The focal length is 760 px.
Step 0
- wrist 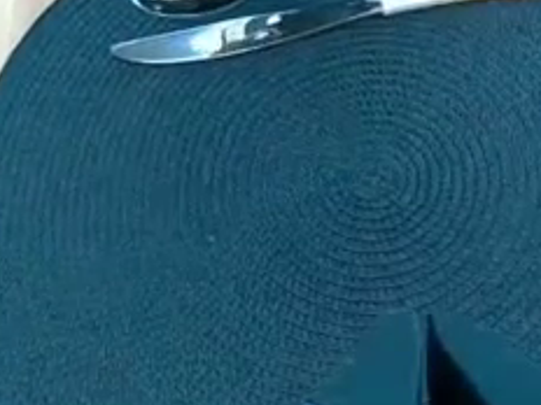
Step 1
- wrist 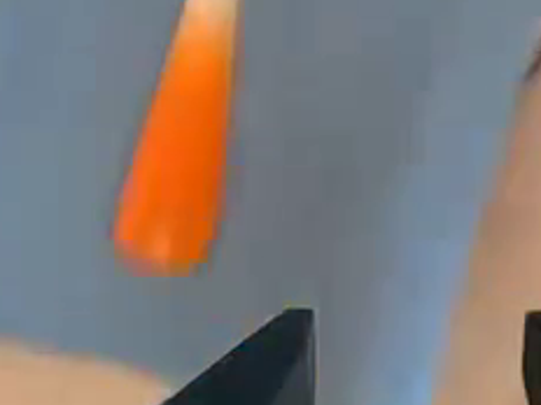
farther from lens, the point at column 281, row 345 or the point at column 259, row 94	The point at column 259, row 94.
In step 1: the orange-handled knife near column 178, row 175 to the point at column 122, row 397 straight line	2.1 inches.
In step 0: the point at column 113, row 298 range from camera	12.9 inches.
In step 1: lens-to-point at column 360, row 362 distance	6.9 inches.
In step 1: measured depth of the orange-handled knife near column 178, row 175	6.6 inches.
